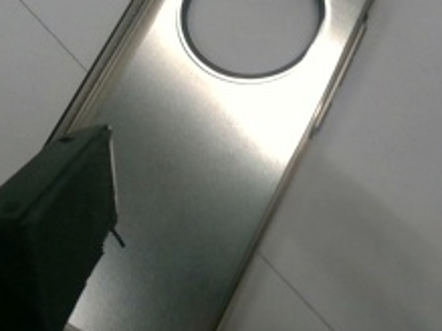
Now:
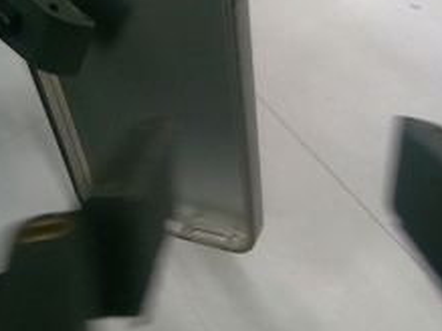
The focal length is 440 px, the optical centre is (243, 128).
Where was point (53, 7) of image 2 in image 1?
moved
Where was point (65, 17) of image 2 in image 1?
moved
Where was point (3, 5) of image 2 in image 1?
moved
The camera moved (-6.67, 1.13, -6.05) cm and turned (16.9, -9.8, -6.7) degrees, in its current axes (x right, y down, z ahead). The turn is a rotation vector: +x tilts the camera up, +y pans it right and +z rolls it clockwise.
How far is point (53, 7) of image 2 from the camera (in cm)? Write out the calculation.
In image 1: it moved, so can't triangulate
Depth ≈ 12.3 cm
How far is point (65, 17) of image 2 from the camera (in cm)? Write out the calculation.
In image 1: it moved, so can't triangulate
Depth ≈ 12.2 cm
